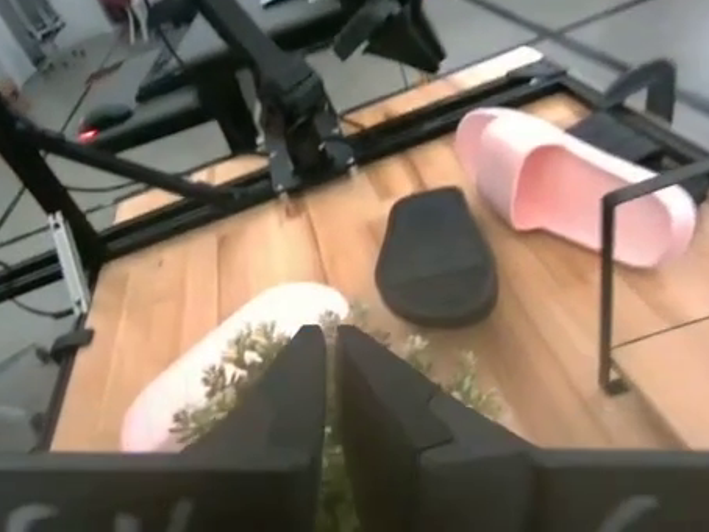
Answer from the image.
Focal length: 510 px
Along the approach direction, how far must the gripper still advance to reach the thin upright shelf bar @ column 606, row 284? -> 0.19 meters
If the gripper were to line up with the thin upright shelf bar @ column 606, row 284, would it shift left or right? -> right
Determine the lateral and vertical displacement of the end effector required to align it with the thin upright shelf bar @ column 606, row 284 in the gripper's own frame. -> right: 0.19 meters, down: 0.07 meters
